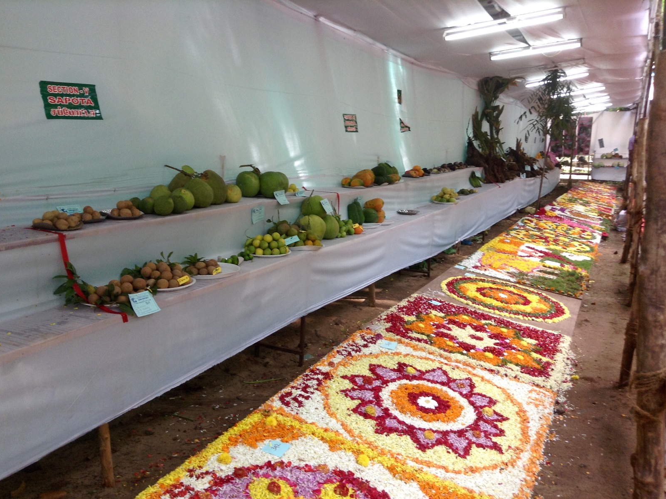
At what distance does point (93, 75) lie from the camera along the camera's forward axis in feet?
8.68

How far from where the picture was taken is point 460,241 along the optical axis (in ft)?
23.9

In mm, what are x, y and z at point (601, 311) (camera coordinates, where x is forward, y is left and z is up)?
(4706, -2870, -665)

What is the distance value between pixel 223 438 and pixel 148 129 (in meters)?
2.04

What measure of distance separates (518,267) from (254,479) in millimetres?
5035

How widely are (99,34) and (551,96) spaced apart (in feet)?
30.5

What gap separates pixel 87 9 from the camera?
2585mm

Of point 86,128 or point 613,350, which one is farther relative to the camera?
point 613,350

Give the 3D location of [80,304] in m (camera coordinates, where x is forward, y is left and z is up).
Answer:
(2.23, 1.28, -0.28)

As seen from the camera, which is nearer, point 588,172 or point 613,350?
point 613,350

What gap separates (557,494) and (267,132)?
11.1 ft

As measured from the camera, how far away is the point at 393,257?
487 centimetres

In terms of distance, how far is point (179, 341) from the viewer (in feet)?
7.85

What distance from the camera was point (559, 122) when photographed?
10006mm

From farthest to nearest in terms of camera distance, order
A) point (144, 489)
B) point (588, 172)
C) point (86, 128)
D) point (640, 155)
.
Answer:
point (588, 172) > point (640, 155) > point (86, 128) > point (144, 489)

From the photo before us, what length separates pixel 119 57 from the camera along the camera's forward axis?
9.11 feet

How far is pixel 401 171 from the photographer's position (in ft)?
21.2

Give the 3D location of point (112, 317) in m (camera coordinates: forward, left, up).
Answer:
(2.03, 1.02, -0.31)

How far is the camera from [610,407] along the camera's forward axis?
2.96 meters

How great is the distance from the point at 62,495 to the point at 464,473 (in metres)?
1.92

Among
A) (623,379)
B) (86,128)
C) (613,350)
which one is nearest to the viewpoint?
(86,128)

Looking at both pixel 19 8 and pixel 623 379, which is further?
pixel 623 379

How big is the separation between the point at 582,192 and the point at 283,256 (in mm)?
14343
